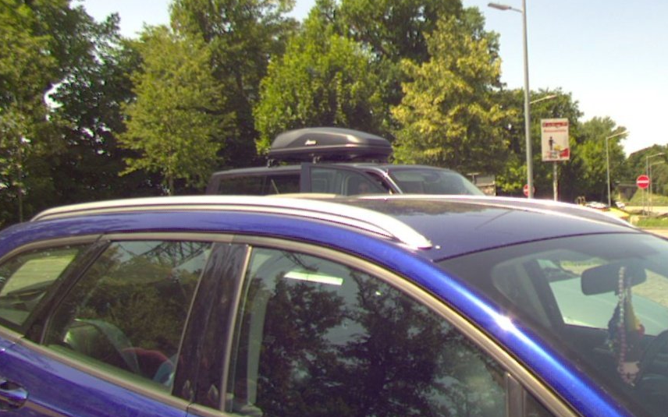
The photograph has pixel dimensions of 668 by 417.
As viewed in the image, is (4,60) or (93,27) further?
(93,27)

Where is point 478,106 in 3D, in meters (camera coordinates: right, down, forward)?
(4.59, -3.14, 24.16)

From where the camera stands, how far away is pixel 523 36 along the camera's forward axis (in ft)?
87.3

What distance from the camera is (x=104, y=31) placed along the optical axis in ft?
145

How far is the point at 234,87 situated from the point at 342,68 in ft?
44.6

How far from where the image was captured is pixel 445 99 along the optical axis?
942 inches

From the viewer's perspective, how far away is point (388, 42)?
75595 millimetres

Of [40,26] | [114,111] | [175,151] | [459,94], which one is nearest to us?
[459,94]

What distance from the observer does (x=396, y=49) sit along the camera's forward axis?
7056 centimetres

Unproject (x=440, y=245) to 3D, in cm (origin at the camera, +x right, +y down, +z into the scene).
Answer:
(34, 11, 246)

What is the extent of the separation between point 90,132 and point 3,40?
1274 centimetres

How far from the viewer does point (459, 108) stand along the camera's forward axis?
23.2 meters

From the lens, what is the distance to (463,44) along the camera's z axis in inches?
979

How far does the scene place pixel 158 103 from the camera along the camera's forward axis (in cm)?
3171

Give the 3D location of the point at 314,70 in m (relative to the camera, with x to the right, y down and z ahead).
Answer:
(-0.81, -6.03, 35.06)

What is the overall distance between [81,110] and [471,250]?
126 feet

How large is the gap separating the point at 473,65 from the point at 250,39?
28.9 metres

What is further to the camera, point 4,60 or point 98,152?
point 98,152

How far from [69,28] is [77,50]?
780 cm

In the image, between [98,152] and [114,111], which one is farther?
[98,152]

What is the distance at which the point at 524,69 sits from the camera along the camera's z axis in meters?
26.5

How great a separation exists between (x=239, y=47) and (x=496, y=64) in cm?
2651

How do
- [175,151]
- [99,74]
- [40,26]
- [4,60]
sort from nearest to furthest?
[4,60] → [175,151] → [40,26] → [99,74]
